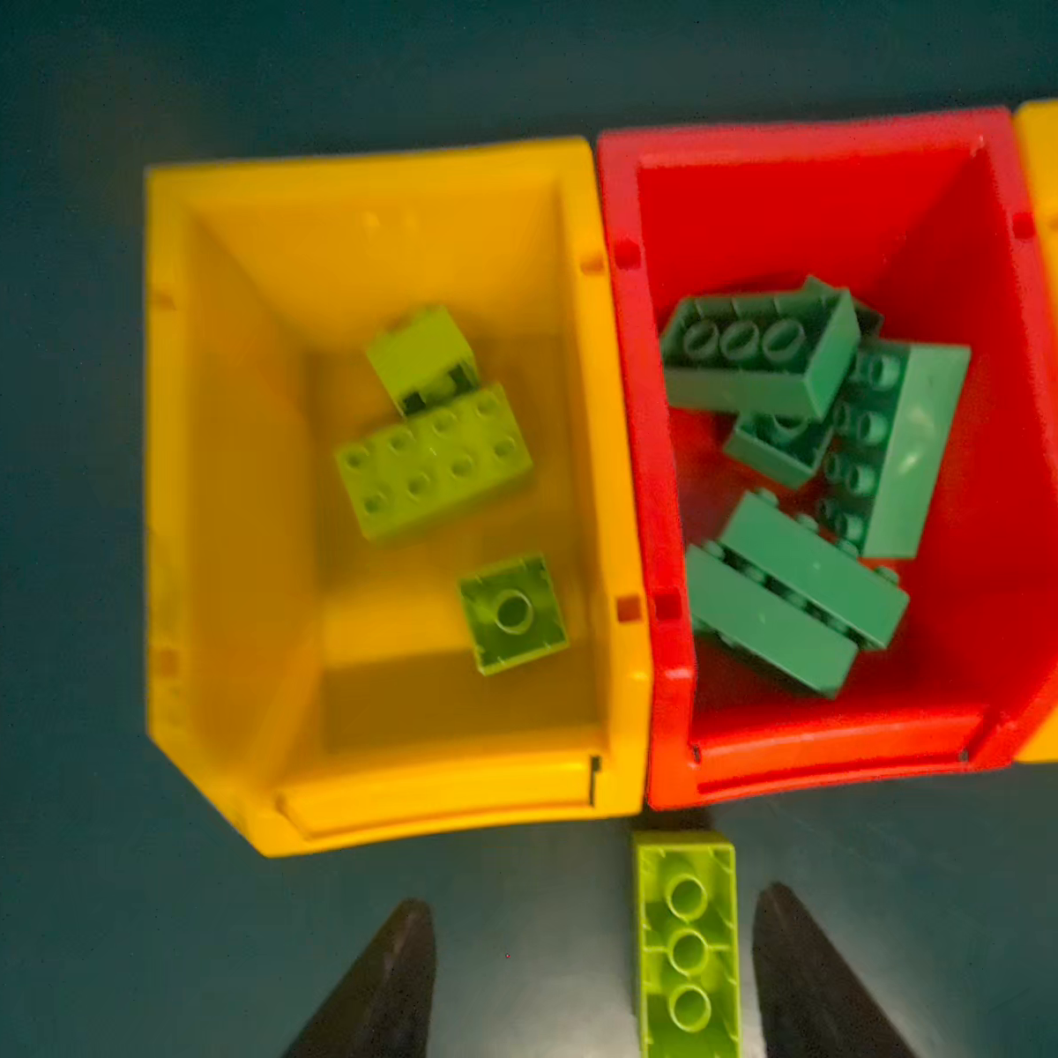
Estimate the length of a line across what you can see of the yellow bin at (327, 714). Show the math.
Actual span ~ 12.1 cm
Edge pixels: (147, 516), (631, 482)
Apparent span = sqrt((631 - 147)**2 + (516 - 482)**2) = 485 px
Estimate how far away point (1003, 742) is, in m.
0.182
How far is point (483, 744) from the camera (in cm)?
18.2
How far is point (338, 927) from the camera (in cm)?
20.8
